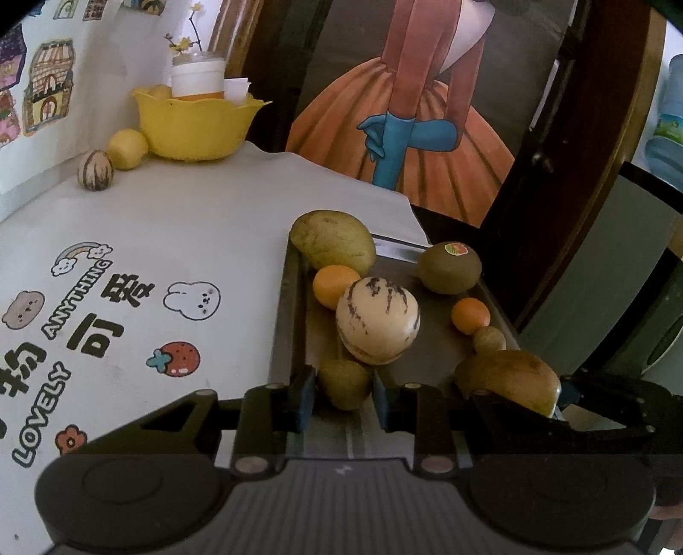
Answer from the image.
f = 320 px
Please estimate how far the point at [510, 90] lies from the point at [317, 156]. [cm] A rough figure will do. The distance is about 56 centimeters.
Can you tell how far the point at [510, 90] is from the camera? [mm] About 619 millimeters from the camera.
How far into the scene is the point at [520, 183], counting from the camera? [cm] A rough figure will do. About 79 centimeters.
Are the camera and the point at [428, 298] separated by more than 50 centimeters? nope
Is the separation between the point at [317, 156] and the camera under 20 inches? nope
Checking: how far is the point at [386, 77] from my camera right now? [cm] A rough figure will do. The depth is 62 centimeters.
